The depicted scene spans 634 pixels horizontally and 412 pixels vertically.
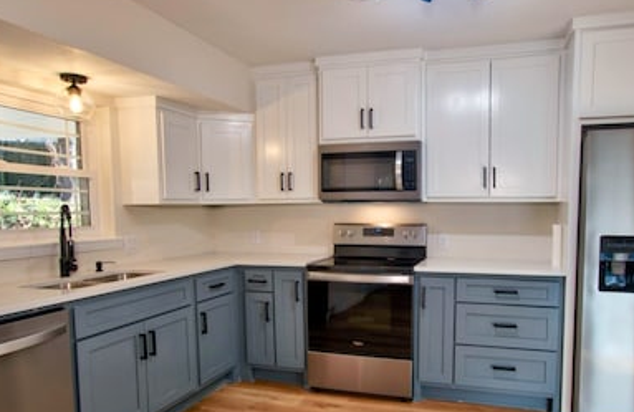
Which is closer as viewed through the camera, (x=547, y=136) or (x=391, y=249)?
(x=547, y=136)

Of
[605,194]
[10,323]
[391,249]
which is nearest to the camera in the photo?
[10,323]

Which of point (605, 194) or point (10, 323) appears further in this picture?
point (605, 194)

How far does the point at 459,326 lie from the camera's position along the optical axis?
9.18 ft

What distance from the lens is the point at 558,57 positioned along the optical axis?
2.85 meters

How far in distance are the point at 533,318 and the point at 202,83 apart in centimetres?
264

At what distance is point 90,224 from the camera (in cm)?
321

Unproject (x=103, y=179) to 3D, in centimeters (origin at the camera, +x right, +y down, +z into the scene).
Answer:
(-145, -17, 326)

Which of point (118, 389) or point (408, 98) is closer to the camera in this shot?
point (118, 389)

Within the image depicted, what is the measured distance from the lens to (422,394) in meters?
2.95

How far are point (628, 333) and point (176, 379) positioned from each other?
8.74 ft

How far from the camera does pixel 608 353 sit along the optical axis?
2332mm

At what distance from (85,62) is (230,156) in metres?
1.38

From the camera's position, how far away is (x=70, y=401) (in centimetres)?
211

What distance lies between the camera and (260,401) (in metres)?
3.02

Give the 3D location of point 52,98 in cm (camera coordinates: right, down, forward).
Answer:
(-161, -64, 300)

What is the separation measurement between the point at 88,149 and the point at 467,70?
104 inches

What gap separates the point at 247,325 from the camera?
3.36 metres

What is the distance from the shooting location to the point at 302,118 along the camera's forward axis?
3540 mm

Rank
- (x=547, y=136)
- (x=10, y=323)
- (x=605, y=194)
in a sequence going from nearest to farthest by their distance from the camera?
1. (x=10, y=323)
2. (x=605, y=194)
3. (x=547, y=136)

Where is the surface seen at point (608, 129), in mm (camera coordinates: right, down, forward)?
(1622, -420, 2366)

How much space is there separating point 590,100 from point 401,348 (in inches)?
75.8

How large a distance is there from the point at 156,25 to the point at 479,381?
2.92 meters
